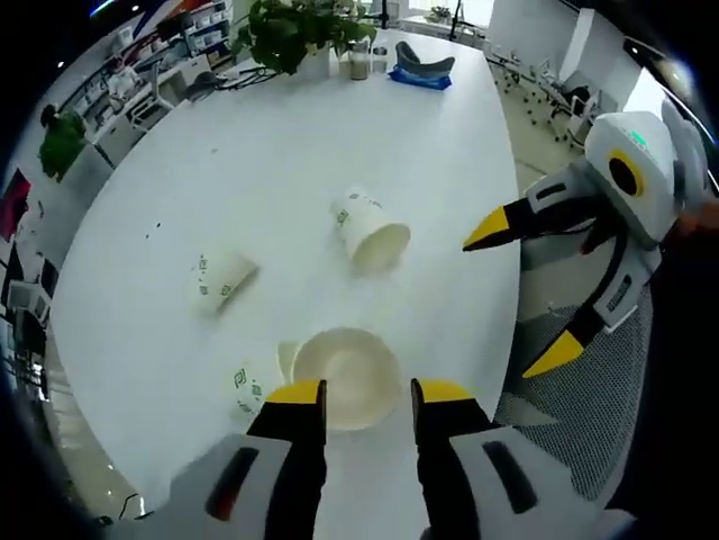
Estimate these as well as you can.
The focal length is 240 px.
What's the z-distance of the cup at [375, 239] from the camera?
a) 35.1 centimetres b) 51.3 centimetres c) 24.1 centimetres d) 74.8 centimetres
c) 24.1 centimetres
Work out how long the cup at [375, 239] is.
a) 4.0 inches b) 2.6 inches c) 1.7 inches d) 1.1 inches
a) 4.0 inches
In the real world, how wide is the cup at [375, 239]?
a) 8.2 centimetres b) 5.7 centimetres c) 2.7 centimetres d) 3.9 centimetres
b) 5.7 centimetres
